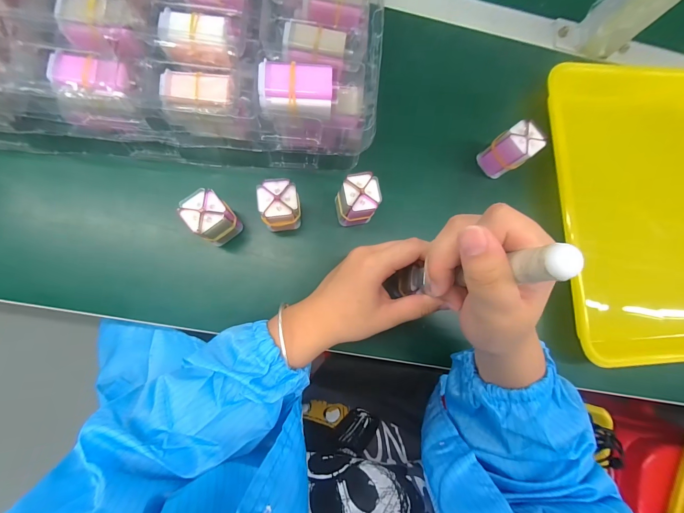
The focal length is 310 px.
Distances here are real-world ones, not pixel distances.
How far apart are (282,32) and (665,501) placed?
100.5 centimetres

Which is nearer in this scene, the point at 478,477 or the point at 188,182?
the point at 478,477

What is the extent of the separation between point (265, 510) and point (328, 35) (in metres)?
0.351

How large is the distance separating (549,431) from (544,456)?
0.039 m

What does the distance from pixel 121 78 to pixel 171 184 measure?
0.099m

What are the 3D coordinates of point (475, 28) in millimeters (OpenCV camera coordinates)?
(160, -272, 369)

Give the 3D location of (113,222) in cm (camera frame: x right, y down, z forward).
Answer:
(-22.8, -3.4, 30.7)

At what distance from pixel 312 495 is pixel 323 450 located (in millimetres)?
85

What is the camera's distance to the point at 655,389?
0.346 meters

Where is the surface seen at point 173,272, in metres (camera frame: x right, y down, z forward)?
(-0.170, 0.016, 0.310)

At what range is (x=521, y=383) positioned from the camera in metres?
0.218

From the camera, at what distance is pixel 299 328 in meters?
0.258

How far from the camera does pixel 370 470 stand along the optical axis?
0.815ft

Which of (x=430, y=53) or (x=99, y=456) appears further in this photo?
(x=430, y=53)

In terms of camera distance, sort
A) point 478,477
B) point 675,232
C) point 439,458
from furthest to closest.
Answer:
point 675,232 → point 439,458 → point 478,477

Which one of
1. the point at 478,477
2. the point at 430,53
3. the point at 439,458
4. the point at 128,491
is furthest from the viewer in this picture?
the point at 430,53

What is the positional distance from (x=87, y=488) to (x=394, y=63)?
451 mm

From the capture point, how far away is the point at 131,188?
313 mm

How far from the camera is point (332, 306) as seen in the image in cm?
25.7

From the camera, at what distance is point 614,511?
9.30 inches

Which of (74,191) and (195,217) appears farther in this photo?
(74,191)

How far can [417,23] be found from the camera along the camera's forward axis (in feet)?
1.177

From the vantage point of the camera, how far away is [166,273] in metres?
0.309
